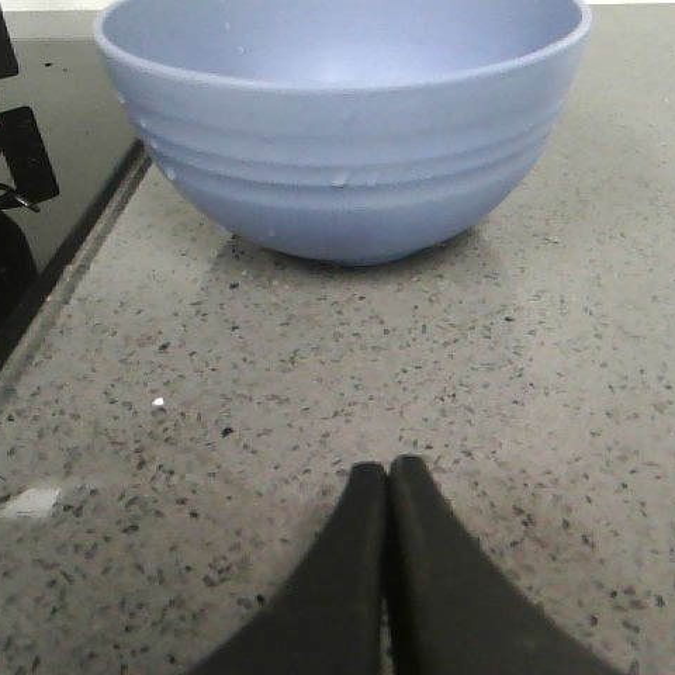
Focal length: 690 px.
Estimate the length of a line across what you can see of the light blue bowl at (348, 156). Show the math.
Real span ≈ 11.6 cm
Edge pixels: (141, 132), (550, 132)
Span in the image = 550 - 141 = 409 px
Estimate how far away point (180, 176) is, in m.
0.20
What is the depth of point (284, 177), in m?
0.17
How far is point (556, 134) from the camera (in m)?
0.33
